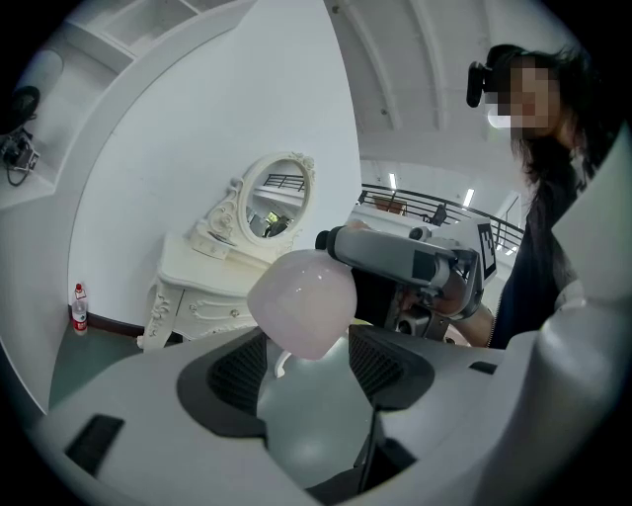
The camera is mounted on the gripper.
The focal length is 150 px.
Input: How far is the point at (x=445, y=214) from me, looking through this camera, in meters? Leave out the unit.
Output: 2.95
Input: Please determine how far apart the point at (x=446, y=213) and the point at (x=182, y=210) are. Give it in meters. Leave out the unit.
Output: 4.73
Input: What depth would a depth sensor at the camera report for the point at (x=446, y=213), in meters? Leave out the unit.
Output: 2.98
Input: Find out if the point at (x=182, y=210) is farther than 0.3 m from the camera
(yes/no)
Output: yes
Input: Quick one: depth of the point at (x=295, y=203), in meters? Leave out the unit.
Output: 1.11
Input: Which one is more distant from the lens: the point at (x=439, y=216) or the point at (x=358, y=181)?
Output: point at (x=439, y=216)
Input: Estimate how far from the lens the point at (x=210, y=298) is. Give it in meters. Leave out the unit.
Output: 0.41
